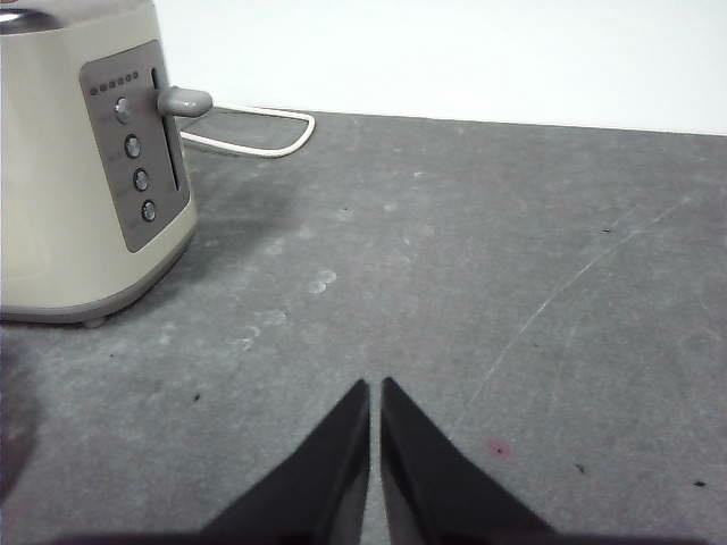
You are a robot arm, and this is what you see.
### Work out how far point x=99, y=328 is from point x=640, y=386. In metres, please. Answer in JSON.
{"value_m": 0.323}

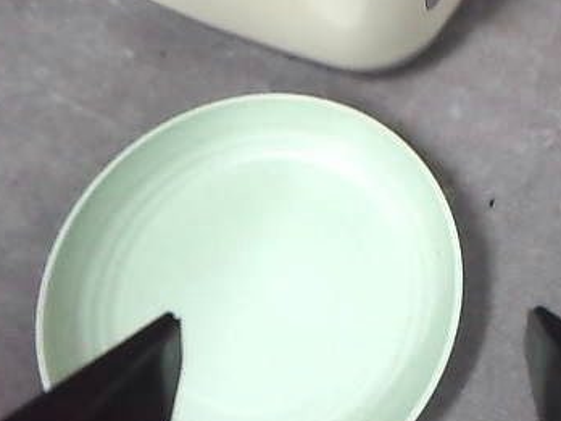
### Work out how far the plate at pixel x=252, y=297 is from point x=102, y=397. In metres, please. Answer in JSON.
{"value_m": 0.264}

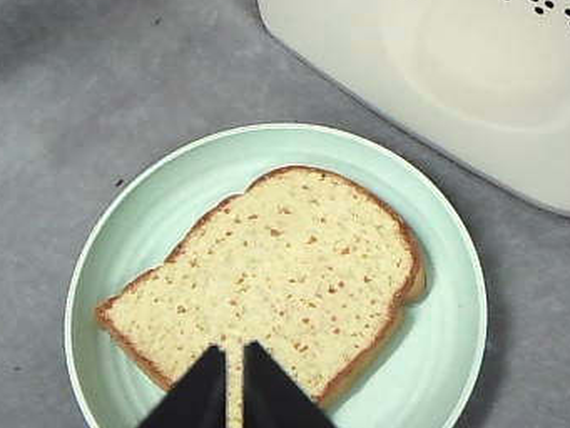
### Work out how far the bread at pixel x=268, y=278 is from point x=333, y=316. In metres, please. Answer in JSON.
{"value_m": 0.037}

